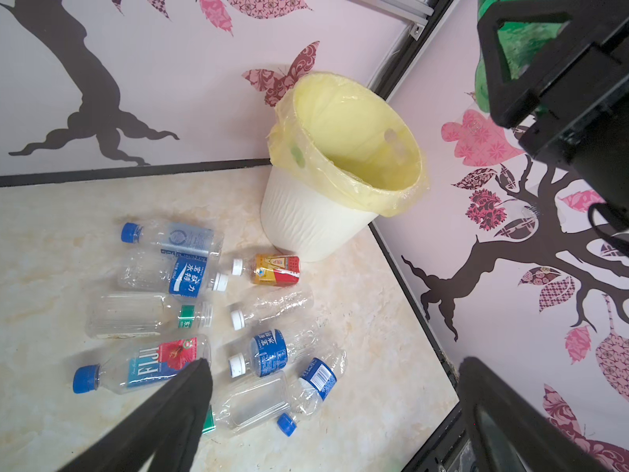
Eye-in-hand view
Which object, the red-gold label seen at (275, 270) or pixel (482, 329), has more distance to the camera? Pixel (482, 329).
Checking: how far is the white ribbed bucket seen at (309, 220) from my camera right now? 19.2 inches.
Depth to pixel (464, 141), please. 22.3 inches.
Need to know the nearer one: pixel (401, 295) or pixel (516, 194). Pixel (516, 194).
In this picture, how far from the camera is pixel (545, 285)? 19.6 inches.
Please verify whether the lens is less than 10 inches from pixel (356, 397). (yes/no) No.
